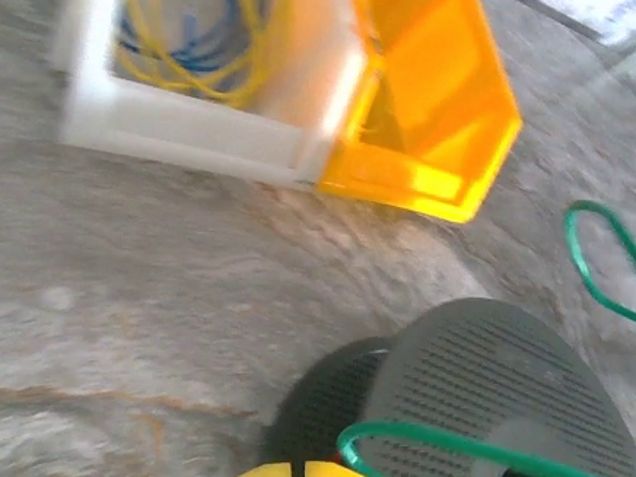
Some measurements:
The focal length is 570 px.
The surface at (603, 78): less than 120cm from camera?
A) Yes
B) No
A
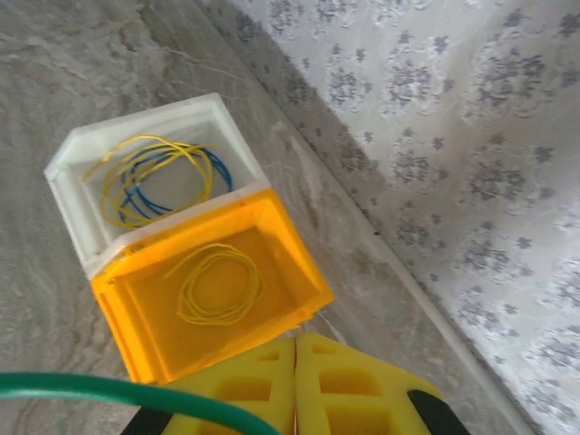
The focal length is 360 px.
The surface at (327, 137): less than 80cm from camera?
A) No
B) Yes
B
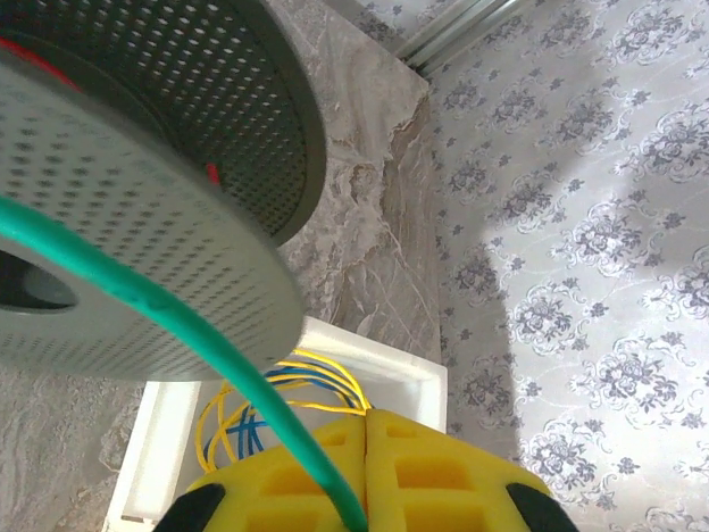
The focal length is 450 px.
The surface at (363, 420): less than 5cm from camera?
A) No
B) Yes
A
